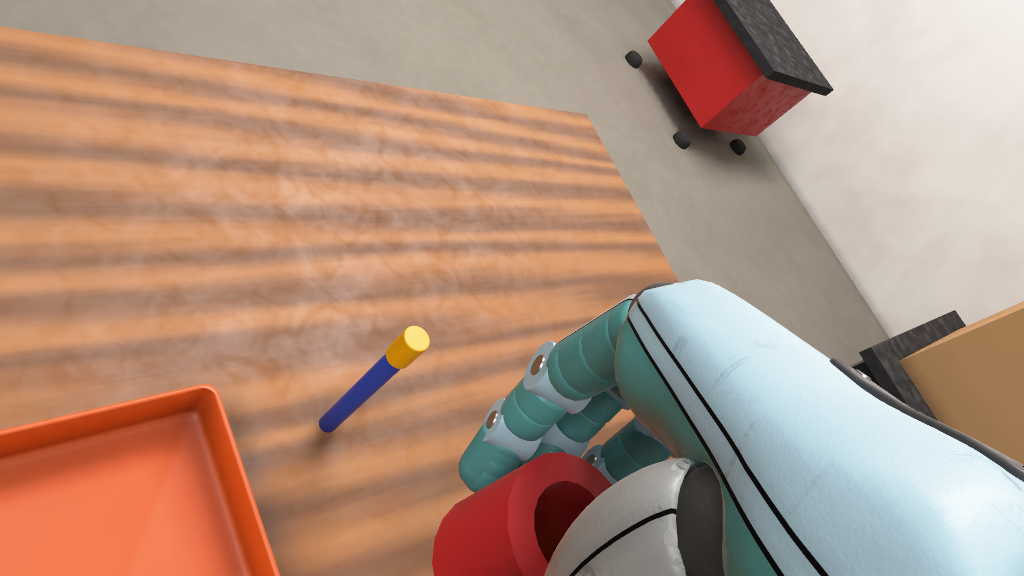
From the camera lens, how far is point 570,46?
3164mm

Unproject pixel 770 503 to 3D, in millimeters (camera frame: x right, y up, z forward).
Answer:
(33, -27, 80)

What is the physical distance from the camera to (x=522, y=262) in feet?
2.658

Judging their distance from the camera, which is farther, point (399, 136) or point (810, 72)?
point (810, 72)

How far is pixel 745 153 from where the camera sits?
12.475 ft

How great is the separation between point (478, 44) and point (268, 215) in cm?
225.5

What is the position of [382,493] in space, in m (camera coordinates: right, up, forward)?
(-0.112, -0.178, 0.549)

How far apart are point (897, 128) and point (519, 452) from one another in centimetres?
406.6

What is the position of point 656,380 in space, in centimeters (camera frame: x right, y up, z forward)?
(2.7, -1.7, 11.6)

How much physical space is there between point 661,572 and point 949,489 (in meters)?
0.039

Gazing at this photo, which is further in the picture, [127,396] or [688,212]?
[688,212]

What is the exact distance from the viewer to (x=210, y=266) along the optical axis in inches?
22.18

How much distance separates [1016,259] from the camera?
3.187 m

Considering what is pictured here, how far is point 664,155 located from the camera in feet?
10.344

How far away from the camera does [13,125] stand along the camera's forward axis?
526 mm

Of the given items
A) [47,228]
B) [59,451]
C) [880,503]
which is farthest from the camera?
[47,228]

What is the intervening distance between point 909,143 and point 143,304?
3955 mm

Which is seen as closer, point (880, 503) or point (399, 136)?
point (880, 503)

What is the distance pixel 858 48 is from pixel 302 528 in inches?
161.50

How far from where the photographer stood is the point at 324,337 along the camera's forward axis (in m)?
0.593

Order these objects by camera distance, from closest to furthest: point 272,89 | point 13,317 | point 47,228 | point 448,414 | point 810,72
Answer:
point 13,317 → point 47,228 → point 448,414 → point 272,89 → point 810,72

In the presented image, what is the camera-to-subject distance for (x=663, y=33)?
3350 mm

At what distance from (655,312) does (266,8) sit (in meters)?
2.254
